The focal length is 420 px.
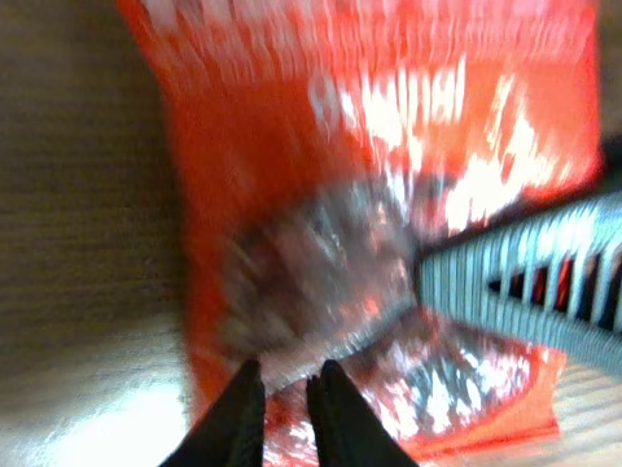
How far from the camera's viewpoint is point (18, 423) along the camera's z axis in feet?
0.333

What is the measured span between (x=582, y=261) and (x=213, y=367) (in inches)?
3.82

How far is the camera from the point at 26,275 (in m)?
0.101

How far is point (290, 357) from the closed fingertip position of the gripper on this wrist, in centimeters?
2.5

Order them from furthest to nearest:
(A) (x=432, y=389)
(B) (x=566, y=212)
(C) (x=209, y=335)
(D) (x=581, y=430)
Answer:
(D) (x=581, y=430) > (A) (x=432, y=389) > (C) (x=209, y=335) > (B) (x=566, y=212)

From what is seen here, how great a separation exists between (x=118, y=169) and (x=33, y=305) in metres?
0.041

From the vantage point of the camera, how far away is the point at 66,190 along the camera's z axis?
0.103 m

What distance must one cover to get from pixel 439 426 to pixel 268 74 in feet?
0.428

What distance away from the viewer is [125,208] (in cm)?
11.0

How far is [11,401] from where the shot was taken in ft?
0.330

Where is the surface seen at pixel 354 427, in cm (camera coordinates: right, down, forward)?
(0.6, 2.9, 6.4)

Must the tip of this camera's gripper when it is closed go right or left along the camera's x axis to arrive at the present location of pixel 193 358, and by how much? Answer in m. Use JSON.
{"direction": "left", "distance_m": 0.027}

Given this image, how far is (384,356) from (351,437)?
71 millimetres

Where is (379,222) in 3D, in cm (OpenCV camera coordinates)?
(2.0, -0.3, 12.5)

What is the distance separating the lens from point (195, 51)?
110 millimetres

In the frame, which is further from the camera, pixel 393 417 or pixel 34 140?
pixel 393 417

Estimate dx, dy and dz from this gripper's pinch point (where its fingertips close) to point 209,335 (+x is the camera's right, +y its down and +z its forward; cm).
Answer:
(-2.2, -0.5, 2.3)

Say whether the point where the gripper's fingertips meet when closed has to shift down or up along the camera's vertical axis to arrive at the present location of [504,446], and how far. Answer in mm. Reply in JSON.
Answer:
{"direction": "down", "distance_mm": 55}

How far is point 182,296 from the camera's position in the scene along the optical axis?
11.8 centimetres

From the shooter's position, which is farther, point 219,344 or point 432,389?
point 432,389

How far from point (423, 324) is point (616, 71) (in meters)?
0.159

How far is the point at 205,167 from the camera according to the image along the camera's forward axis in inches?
4.55

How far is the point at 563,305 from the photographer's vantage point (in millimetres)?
105

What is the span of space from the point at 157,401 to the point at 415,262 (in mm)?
82

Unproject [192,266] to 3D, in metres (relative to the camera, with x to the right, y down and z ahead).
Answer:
(-0.034, 0.009, 0.119)

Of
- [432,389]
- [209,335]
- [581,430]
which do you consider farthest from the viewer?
[581,430]

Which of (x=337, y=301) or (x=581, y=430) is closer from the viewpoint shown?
(x=337, y=301)
